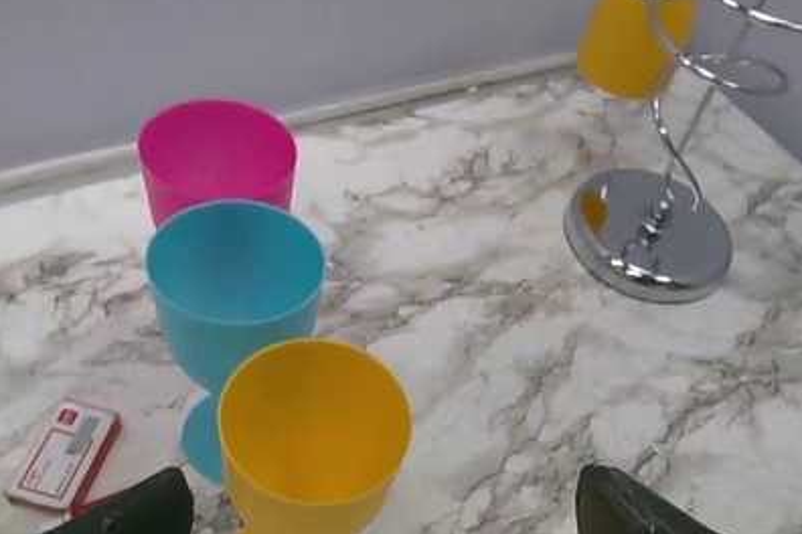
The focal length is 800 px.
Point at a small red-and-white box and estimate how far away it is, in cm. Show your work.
Location: (57, 476)
Edge pixels: (38, 506), (98, 407)
Span in the image = sqrt((98 - 38)^2 + (506 - 407)^2) = 116 px
True span ≈ 6.9 cm
Distance from the camera = focal length * true span / span in the image = 800 * 6.9 / 116 = 47.6 cm
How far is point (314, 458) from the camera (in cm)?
40.4
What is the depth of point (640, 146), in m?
0.769
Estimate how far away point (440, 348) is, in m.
0.584
